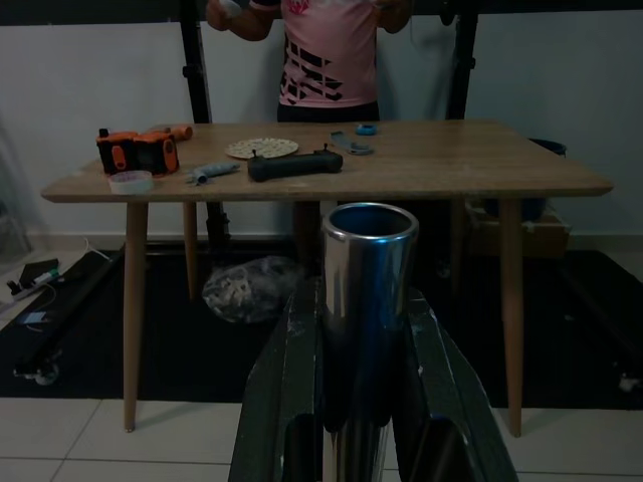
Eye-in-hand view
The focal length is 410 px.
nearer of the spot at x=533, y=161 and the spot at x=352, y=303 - The spot at x=352, y=303.
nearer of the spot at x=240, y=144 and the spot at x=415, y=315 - The spot at x=415, y=315.
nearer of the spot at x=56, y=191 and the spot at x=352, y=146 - The spot at x=56, y=191.
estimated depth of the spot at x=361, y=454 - 9.2cm.
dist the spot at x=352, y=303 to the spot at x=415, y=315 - 1.8cm.
